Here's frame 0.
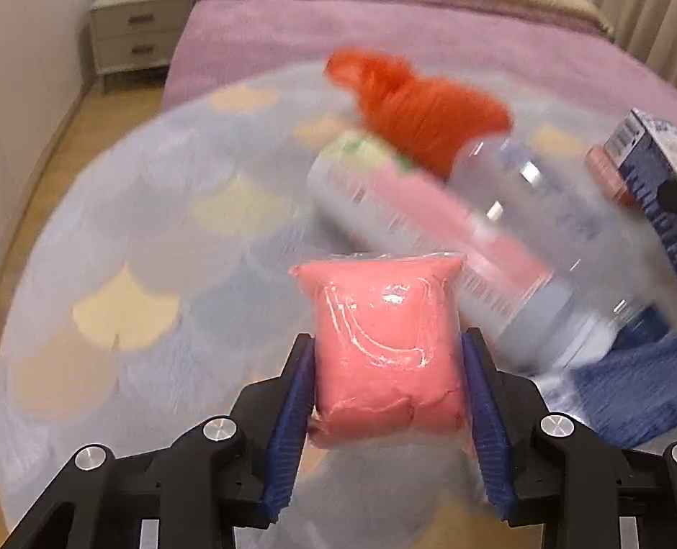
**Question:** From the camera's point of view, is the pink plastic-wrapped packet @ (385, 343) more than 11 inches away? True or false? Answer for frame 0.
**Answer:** False.

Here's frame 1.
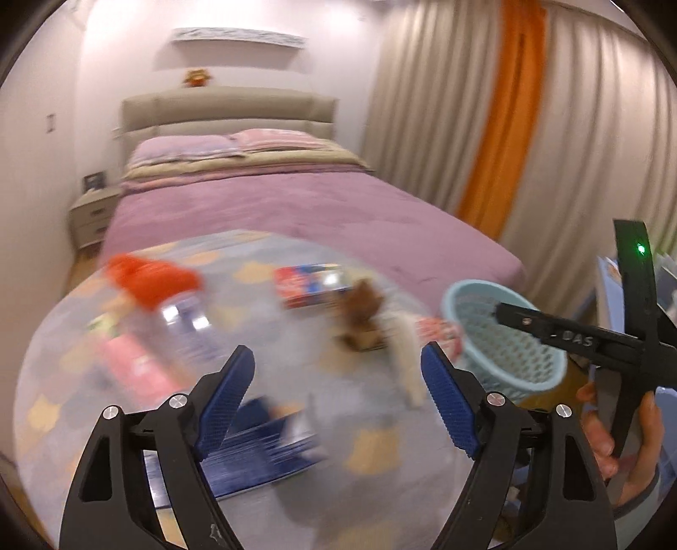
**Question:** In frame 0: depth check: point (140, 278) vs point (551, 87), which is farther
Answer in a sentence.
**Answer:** Of point (140, 278) and point (551, 87), the one with the larger depth is point (551, 87).

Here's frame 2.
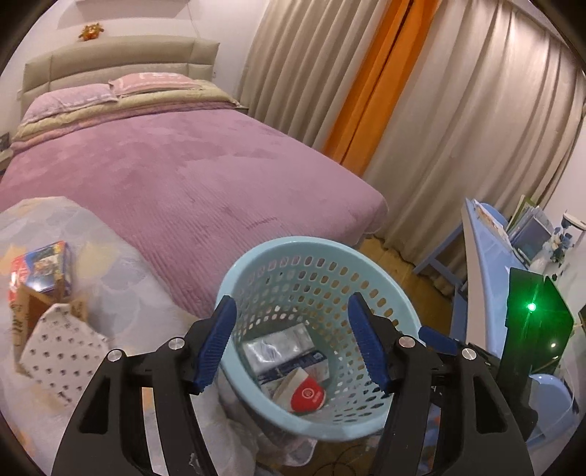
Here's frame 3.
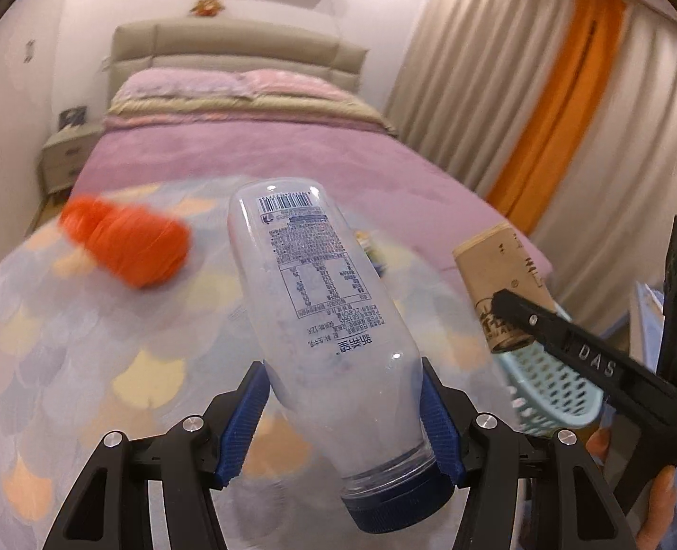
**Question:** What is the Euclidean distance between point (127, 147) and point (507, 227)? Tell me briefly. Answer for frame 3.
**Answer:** The distance of point (127, 147) from point (507, 227) is about 48.3 inches.

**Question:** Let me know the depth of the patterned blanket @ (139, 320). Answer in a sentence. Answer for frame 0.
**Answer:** From the lens, the patterned blanket @ (139, 320) is about 8.1 inches away.

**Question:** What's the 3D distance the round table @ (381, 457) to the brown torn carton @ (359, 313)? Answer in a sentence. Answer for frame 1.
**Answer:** The round table @ (381, 457) and the brown torn carton @ (359, 313) are 6.0 inches apart.

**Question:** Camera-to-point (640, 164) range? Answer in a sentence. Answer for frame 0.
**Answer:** The distance from the camera to point (640, 164) comes out to 8.6 inches.

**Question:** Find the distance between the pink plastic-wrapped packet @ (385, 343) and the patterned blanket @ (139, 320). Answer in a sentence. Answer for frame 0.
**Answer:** Going straight from the pink plastic-wrapped packet @ (385, 343) to the patterned blanket @ (139, 320) covers 5.6 inches.

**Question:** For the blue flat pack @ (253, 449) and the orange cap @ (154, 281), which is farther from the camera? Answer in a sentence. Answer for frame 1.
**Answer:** Depth comparison of the blue flat pack @ (253, 449) and the orange cap @ (154, 281): the farther is the orange cap.

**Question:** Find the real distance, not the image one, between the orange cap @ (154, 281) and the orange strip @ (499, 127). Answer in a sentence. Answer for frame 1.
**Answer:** distance from the orange cap @ (154, 281) to the orange strip @ (499, 127) is roughly 82.0 inches

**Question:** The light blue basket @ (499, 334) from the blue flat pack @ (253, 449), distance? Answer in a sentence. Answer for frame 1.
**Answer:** The estimated distance from the blue flat pack @ (253, 449) to the light blue basket @ (499, 334) is 21.7 inches.

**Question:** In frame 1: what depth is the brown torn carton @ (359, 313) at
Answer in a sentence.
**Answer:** Relative to the camera, the brown torn carton @ (359, 313) sits at a depth of 11.1 inches.

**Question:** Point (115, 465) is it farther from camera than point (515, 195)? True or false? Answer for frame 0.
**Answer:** False.

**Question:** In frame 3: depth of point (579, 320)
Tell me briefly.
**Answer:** Along the camera's viewing axis, point (579, 320) is 53.7 inches out.

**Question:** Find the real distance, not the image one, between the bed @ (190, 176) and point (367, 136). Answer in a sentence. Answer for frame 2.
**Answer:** Measured point to point, the bed @ (190, 176) and point (367, 136) are 53.8 inches apart.

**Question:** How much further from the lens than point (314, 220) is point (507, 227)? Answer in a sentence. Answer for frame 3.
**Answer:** From the viewpoint, point (507, 227) is farther than point (314, 220) by approximately 2.2 inches.

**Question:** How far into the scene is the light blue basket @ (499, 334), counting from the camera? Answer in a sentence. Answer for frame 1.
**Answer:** The light blue basket @ (499, 334) is at a depth of 19.6 inches.

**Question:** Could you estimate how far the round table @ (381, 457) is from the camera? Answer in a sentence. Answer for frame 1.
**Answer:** The distance from the camera to the round table @ (381, 457) comes out to 7.4 inches.

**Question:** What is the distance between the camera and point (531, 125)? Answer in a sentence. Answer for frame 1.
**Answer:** The estimated depth of point (531, 125) from the camera is 48.6 inches.

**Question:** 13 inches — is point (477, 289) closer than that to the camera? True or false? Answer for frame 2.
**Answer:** False.

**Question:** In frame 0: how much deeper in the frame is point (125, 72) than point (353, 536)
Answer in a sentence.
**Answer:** The depth of point (125, 72) minus the depth of point (353, 536) comes out to 63.8 inches.

